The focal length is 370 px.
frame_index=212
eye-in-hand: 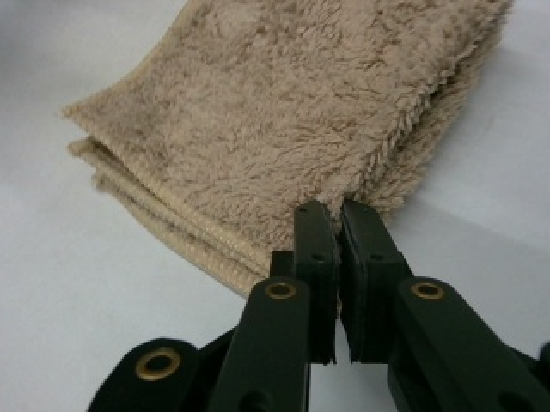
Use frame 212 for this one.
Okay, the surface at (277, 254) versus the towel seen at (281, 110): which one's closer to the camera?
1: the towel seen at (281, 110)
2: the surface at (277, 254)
2
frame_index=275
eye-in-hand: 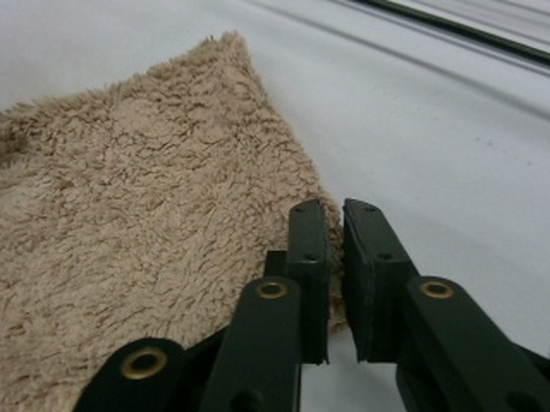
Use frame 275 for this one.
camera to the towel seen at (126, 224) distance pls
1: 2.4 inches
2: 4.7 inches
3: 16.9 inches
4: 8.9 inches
2
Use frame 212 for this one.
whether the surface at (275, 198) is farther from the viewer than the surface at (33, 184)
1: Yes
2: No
2
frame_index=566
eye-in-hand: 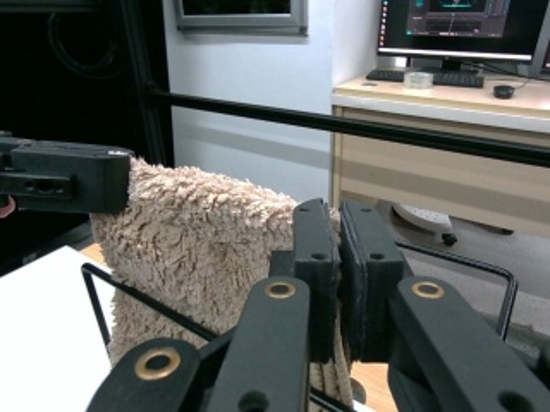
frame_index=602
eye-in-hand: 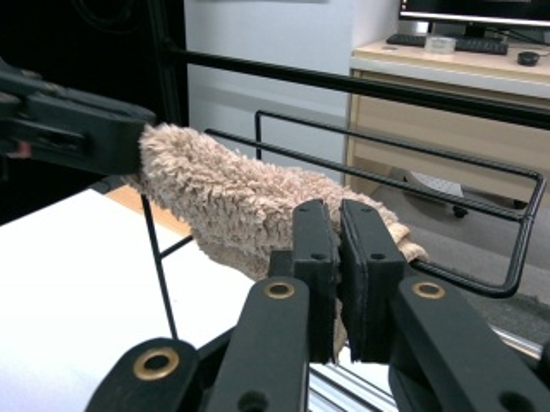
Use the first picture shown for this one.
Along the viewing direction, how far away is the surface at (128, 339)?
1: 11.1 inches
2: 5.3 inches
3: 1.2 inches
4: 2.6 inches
2
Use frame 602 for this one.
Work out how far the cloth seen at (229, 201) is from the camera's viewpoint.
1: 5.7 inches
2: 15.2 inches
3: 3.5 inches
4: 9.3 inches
1
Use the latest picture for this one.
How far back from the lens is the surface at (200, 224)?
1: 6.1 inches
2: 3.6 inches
1
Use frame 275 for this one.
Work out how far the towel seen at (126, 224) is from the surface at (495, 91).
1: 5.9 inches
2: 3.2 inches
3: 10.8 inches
1
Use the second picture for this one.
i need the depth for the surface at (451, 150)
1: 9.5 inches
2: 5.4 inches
2
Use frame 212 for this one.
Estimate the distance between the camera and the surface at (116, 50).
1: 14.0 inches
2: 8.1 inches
2
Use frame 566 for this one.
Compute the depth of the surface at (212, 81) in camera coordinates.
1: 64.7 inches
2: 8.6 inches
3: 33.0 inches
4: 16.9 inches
1
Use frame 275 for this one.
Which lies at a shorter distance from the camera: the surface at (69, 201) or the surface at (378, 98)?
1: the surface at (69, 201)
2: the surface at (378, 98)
1
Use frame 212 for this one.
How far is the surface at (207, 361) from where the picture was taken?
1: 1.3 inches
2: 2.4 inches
2
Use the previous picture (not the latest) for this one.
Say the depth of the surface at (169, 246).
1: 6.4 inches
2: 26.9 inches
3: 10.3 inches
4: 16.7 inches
1
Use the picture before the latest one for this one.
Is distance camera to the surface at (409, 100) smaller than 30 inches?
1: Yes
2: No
2
